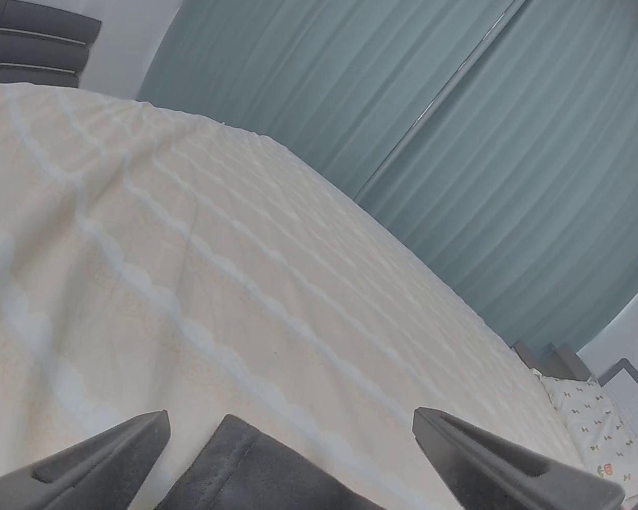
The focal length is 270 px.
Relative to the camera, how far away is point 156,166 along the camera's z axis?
10.85 inches

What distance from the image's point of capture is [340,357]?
0.221 metres

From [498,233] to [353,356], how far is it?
4.477 feet

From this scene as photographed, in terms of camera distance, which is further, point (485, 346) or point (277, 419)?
point (485, 346)

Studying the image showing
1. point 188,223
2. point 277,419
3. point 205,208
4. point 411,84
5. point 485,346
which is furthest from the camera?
point 411,84

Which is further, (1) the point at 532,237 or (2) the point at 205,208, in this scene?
(1) the point at 532,237

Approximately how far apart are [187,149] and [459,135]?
1.267 meters

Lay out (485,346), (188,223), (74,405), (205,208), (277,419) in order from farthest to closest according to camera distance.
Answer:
1. (485,346)
2. (205,208)
3. (188,223)
4. (277,419)
5. (74,405)

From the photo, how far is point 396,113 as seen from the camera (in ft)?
4.060

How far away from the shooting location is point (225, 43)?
133.2 centimetres

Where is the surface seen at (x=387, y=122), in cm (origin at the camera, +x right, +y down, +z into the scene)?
(34.8, -66.0, 125.8)

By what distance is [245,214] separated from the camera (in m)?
0.328

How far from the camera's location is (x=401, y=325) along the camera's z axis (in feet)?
1.211

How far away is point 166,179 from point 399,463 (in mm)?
354

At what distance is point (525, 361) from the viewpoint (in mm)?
1249

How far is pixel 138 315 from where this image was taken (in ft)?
0.414

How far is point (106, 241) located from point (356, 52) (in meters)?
1.509

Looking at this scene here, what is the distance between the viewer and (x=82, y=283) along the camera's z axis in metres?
0.114

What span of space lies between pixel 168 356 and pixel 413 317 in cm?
39.5

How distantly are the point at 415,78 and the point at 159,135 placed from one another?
1.290m

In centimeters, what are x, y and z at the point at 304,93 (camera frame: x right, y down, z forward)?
(-6.3, -86.1, 132.0)

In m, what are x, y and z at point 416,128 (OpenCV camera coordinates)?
(0.472, -0.612, 1.210)

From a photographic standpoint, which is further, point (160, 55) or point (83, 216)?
point (160, 55)
